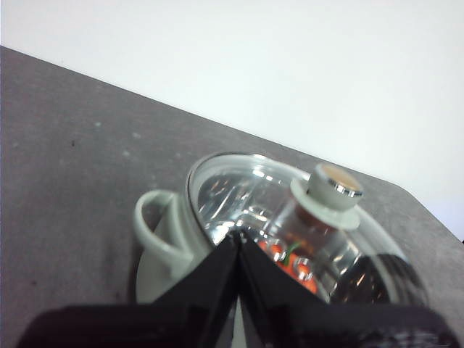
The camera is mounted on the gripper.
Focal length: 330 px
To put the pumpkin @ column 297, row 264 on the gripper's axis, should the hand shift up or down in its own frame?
down
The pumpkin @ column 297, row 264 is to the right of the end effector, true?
yes
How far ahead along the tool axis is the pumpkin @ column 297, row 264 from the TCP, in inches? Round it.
roughly 7 in
